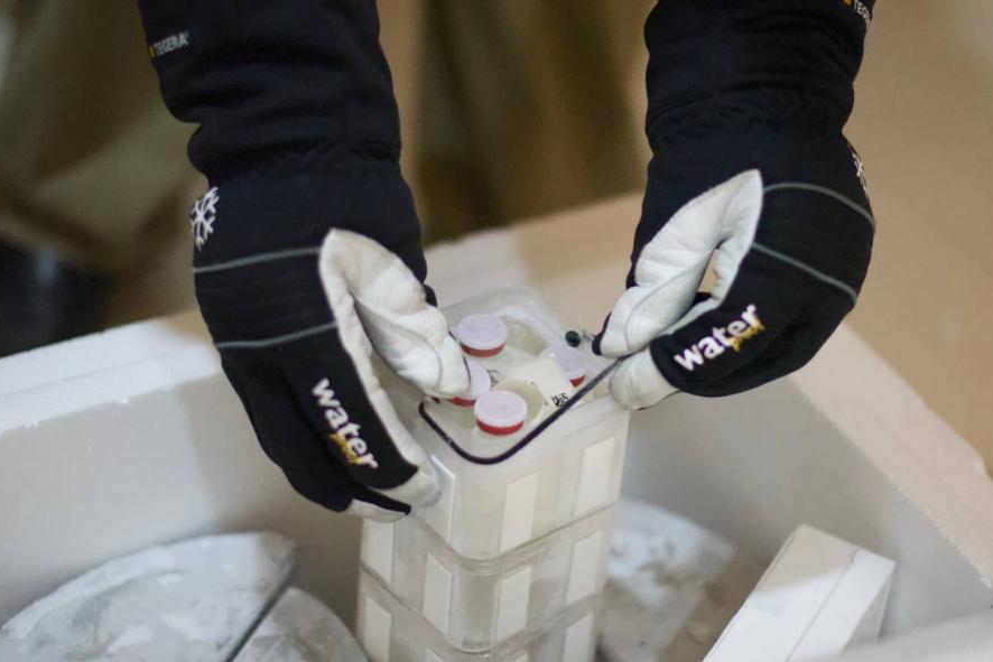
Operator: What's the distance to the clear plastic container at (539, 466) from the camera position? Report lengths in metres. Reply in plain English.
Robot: Roughly 0.80 m.
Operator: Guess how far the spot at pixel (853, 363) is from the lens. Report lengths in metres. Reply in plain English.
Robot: Roughly 1.02 m from the viewpoint.
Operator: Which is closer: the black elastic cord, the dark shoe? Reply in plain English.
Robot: The closer one is the black elastic cord.
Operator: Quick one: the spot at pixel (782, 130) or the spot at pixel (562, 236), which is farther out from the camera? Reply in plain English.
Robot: The farther one is the spot at pixel (562, 236).
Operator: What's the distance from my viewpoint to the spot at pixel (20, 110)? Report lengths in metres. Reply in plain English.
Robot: 1.12 m.
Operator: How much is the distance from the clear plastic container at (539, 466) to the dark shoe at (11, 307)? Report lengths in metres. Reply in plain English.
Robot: It comes to 0.63 m.
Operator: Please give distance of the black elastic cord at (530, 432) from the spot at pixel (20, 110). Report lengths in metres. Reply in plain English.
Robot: Just about 0.55 m.
